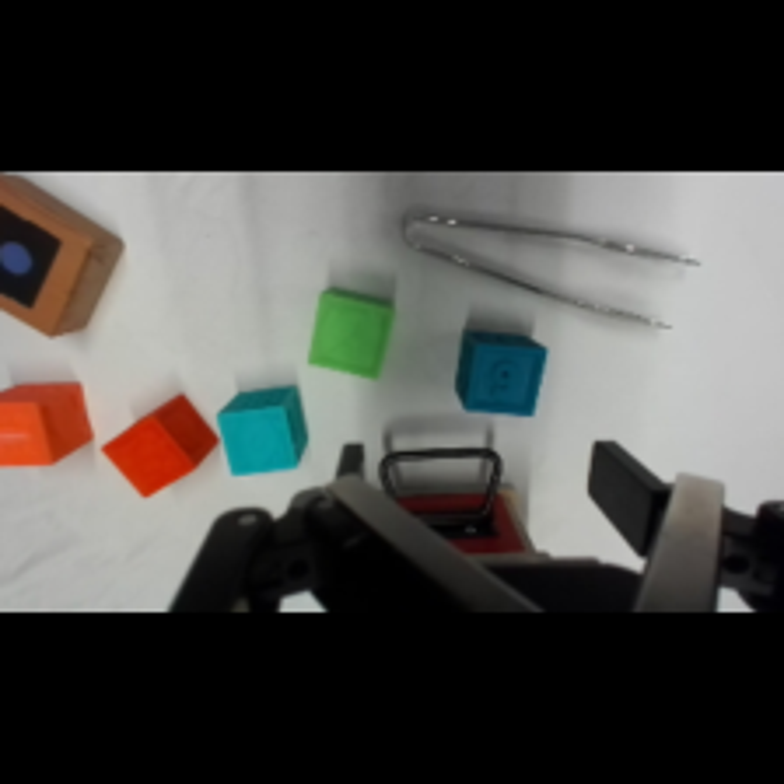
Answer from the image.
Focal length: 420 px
**Question:** Of the green cube at (351, 330) and the blue cube at (502, 372), how many sit further right in the photo than the blue cube at (502, 372): one or none?
**Answer:** None

**Question:** Suppose this picture is shown in a mirrored, selfie-style preview. Does the green cube at (351, 330) appear on the right or left side of the blue cube at (502, 372)?
**Answer:** Right

